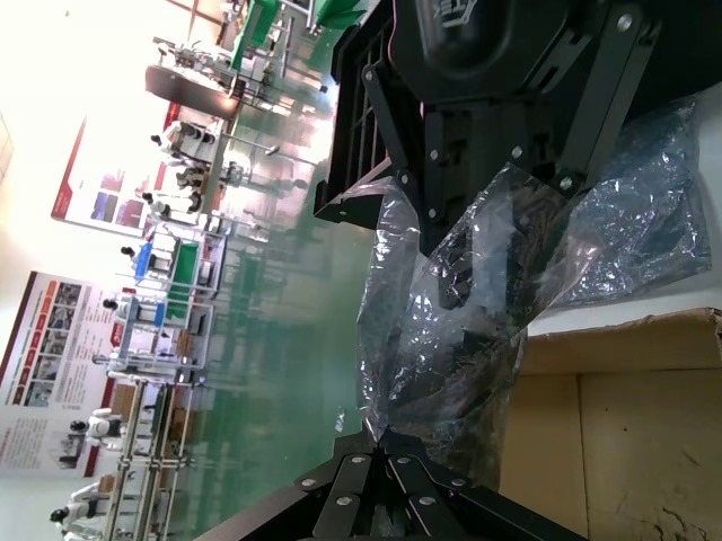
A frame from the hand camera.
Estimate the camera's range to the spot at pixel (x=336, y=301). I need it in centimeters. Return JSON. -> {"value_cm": 307}
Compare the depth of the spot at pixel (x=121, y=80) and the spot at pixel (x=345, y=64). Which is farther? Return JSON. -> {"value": "spot at pixel (x=121, y=80)"}
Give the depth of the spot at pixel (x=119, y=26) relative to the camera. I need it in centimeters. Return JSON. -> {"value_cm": 719}
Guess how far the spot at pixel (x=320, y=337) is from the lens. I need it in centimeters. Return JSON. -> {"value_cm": 318}
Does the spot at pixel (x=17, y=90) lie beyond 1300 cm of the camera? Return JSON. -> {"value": false}
